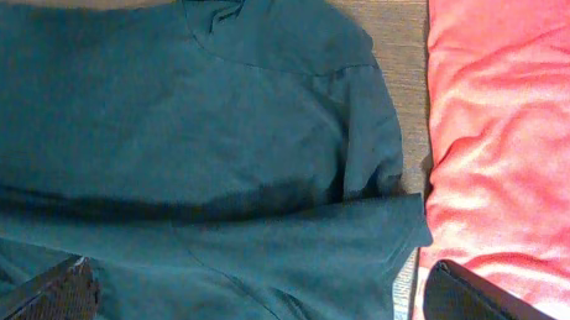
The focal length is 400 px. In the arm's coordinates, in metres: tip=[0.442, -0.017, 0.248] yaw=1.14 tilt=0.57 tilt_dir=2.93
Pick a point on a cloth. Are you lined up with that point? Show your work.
Cloth: pixel (162, 140)
Going straight down, the gripper lands at: (301, 211)
Gap right in the image ≈ -0.128 m
Gap up in the image ≈ 0.061 m
Image right, in the arm's axes = (cos(yaw), sin(yaw)) = (cos(1.14), sin(1.14)) = (0.418, 0.909)
Image up, in the arm's axes = (-sin(yaw), cos(yaw)) = (-0.909, 0.418)
Move = gap right × image right + gap up × image up = -0.128 × (0.418, 0.909) + 0.061 × (-0.909, 0.418) = (-0.109, -0.091) m
New position = tip + move = (0.442, -0.017) + (-0.109, -0.091) = (0.333, -0.108) m
Length of the move = √((-0.109)² + (-0.091)²) = 0.142 m
Lined up (within 0.02 m)? 0.142 ≥ 0.02, so no
